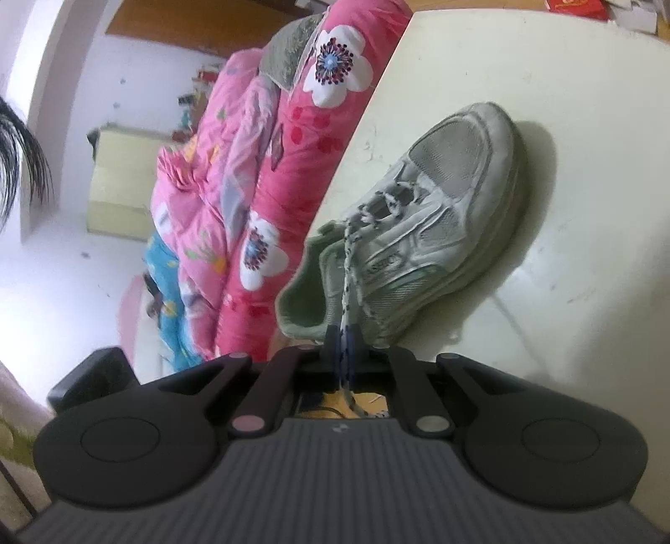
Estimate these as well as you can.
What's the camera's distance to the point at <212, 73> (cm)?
249.5

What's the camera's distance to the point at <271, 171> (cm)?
91.7

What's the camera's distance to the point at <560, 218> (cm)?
18.0

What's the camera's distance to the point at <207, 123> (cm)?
121.4

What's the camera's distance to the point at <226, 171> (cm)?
104.0

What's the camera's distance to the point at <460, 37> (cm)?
26.6

